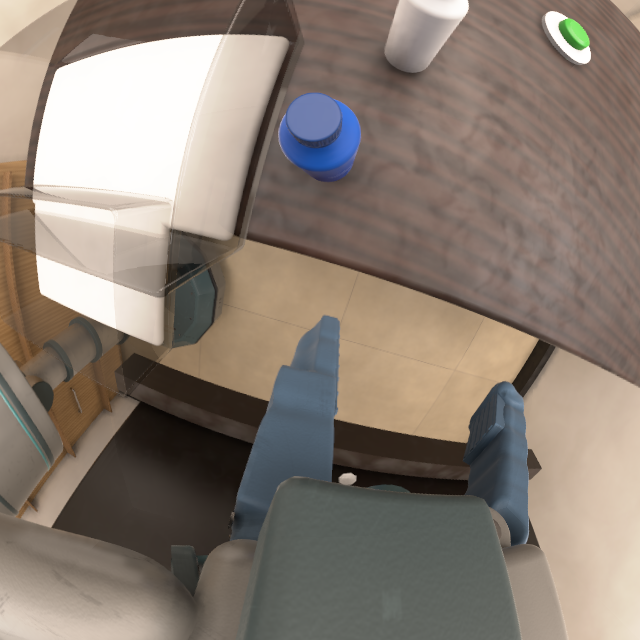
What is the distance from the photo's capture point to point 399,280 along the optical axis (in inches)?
9.99

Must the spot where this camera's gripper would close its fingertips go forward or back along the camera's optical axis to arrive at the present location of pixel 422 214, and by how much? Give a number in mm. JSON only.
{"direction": "forward", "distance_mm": 74}

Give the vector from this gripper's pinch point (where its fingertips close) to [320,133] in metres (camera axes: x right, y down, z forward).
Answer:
(-0.007, -0.090, -0.054)

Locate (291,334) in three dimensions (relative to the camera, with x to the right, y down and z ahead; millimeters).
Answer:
(-122, 62, 1178)

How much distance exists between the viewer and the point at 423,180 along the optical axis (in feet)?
0.692

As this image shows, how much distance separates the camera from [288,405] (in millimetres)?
78

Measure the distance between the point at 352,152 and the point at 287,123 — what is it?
42 mm

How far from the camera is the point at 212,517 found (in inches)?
10.45

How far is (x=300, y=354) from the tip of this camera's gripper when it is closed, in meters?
0.034

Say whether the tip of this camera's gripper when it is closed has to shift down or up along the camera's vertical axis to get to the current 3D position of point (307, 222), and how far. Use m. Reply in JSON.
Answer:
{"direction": "up", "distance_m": 0.100}

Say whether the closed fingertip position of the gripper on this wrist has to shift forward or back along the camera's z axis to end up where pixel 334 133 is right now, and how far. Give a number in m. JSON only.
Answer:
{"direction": "back", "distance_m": 0.052}

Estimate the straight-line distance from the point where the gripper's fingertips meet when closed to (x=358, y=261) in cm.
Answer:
12.2

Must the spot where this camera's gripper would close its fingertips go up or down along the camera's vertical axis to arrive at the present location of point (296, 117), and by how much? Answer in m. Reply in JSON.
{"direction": "up", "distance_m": 0.098}

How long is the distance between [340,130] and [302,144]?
1.9 cm

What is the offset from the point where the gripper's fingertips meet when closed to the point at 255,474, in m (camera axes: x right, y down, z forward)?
(-0.021, 0.020, -0.097)

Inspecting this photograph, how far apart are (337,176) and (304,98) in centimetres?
9.3

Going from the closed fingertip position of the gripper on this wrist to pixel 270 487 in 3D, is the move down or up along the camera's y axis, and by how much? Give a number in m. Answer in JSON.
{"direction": "down", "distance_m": 0.022}

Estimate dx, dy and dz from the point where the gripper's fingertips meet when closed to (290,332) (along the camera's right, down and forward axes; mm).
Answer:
(-133, 40, 1024)

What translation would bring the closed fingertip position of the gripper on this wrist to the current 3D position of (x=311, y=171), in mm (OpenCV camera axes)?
(-11, -93, -16)

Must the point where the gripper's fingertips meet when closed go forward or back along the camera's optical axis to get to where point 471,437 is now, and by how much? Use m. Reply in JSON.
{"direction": "back", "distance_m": 0.030}
